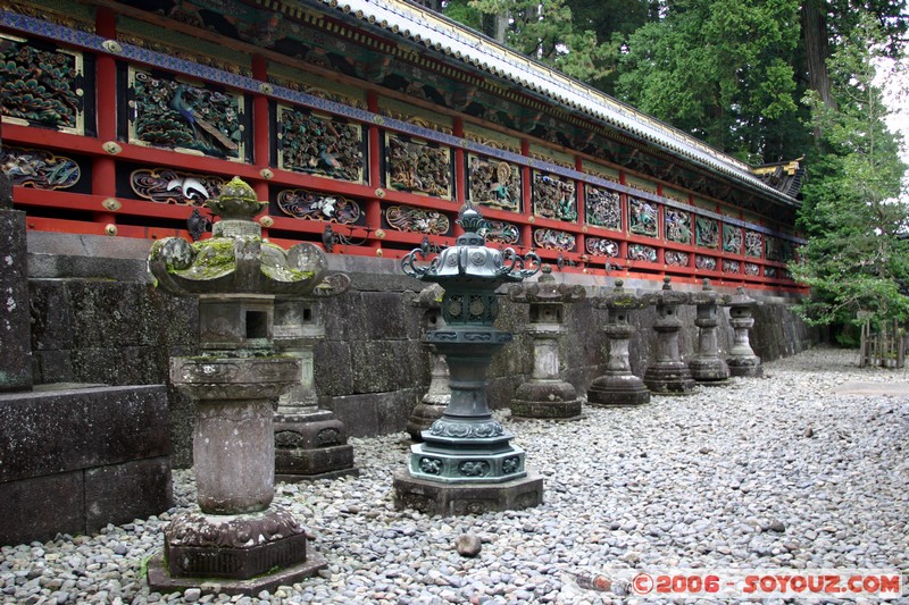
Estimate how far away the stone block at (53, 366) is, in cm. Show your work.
Opposite edges: (33, 366), (72, 366)
Physical size ≈ 30.2 cm
Apparent size = 72 - 33 = 39 px
Focal length ≈ 730 px
Distance from the camera = focal length * physical size / apparent size = 730 * 30.2 / 39 = 565.3 cm
